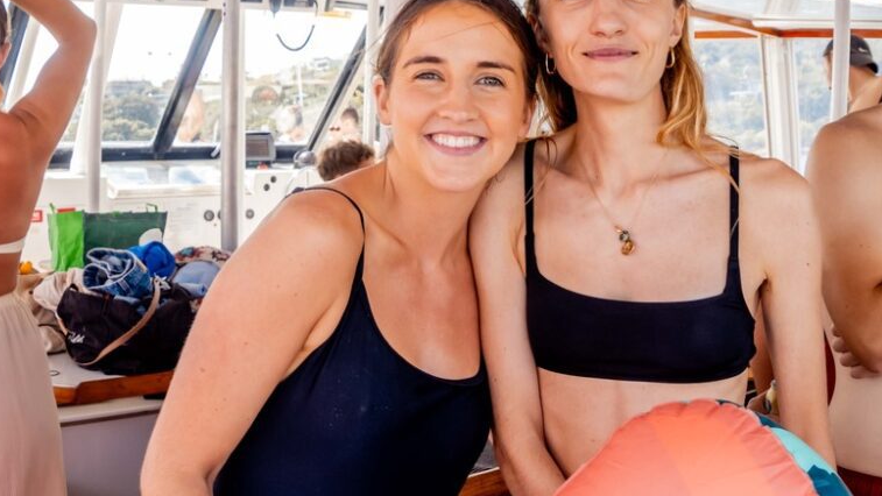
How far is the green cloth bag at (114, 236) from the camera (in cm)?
288.3
